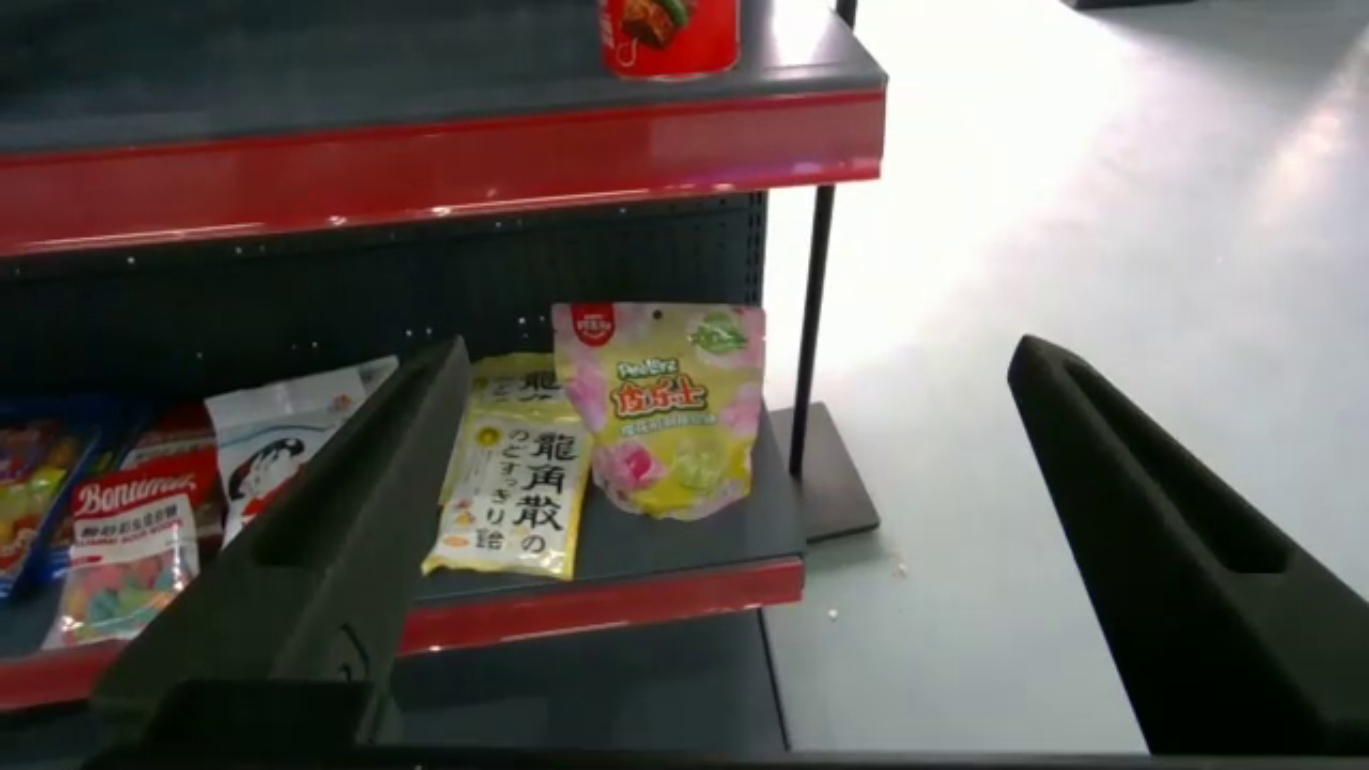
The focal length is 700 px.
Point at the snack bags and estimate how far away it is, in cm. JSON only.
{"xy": [659, 407], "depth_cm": 58.8}
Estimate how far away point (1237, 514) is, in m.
0.08
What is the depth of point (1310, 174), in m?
1.97
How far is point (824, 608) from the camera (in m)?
1.14
